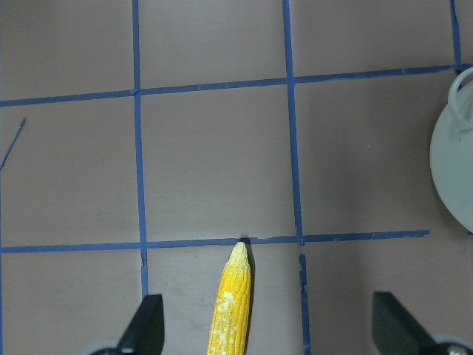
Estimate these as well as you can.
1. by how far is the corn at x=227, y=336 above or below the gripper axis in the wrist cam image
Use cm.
Down: 18.9 centimeters
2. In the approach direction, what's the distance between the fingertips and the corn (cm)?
Roughly 28.9 centimeters
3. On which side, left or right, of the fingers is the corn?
Left
